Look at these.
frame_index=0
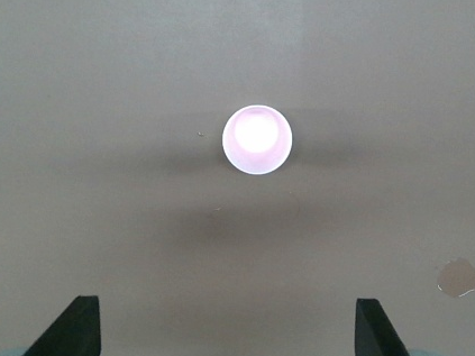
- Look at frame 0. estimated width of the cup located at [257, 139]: 8.4 cm
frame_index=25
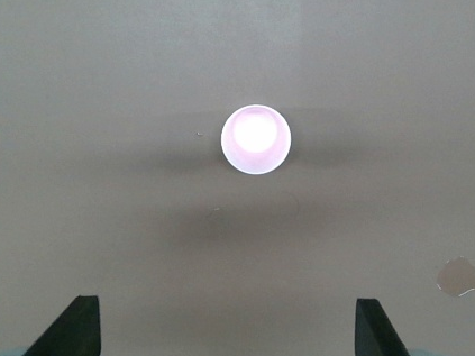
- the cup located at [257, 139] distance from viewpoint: 54.8 cm
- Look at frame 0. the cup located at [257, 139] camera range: 54.9 cm
